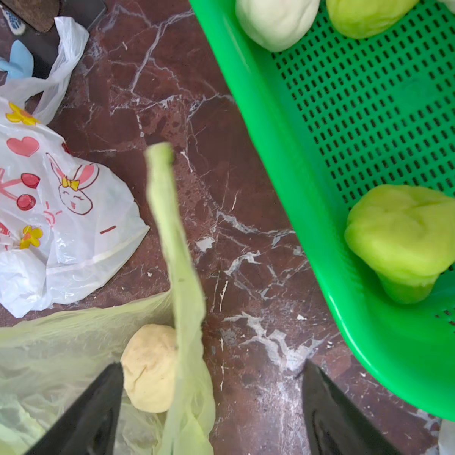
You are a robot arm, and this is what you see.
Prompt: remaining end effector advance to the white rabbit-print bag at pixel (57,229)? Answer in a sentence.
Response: Depth-wise, along the approach, the white rabbit-print bag at pixel (57,229) lies in front of the fingers by 0.220 m.

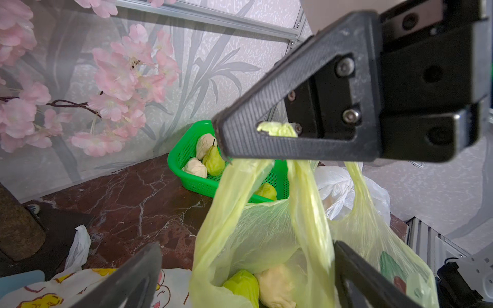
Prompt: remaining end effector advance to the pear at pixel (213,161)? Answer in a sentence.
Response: Depth-wise, along the approach, the pear at pixel (213,161) lies in front of the fingers by 0.398 m.

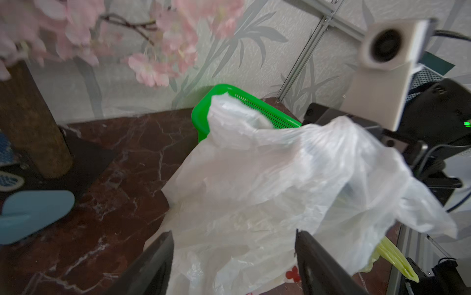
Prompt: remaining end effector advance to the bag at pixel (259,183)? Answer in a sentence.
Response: Depth-wise, along the approach, the bag at pixel (259,183) lies in front of the fingers by 0.032 m.

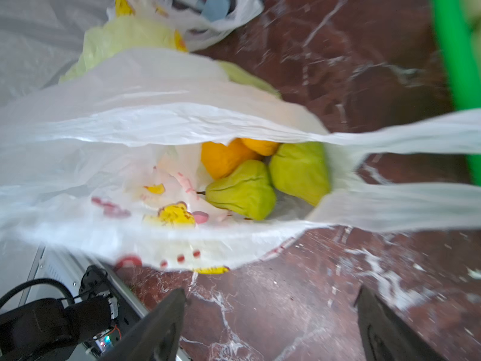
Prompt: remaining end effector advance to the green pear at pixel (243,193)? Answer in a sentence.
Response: Depth-wise, along the approach, the green pear at pixel (243,193) lies in front of the fingers by 0.128 m.

